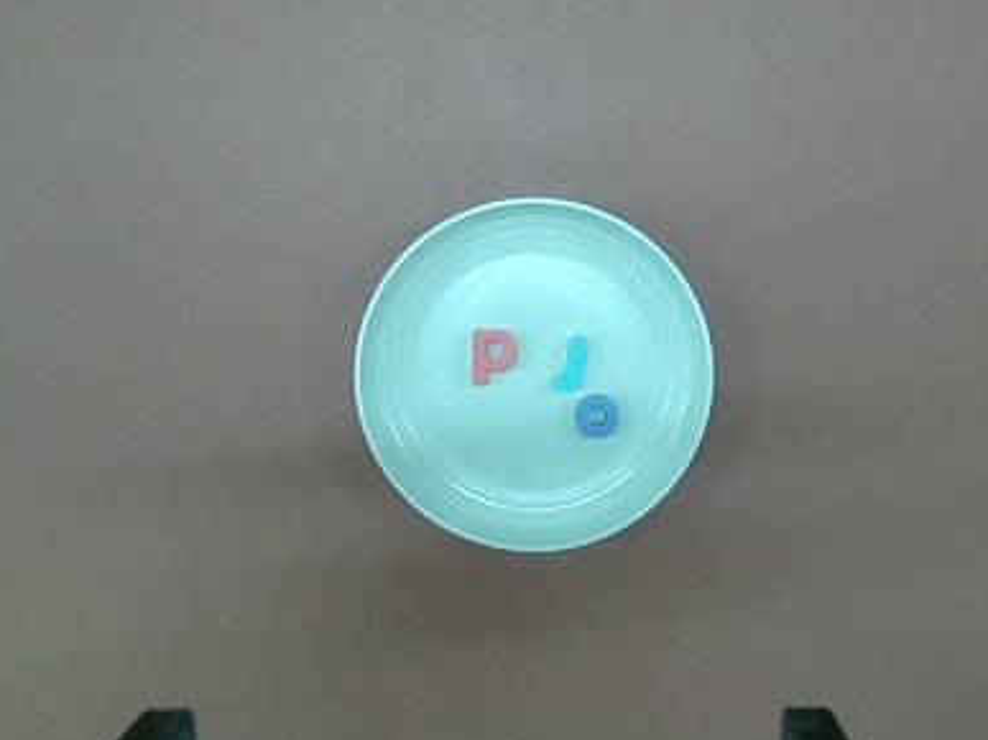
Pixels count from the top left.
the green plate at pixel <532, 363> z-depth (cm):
56
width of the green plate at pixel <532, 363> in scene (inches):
8
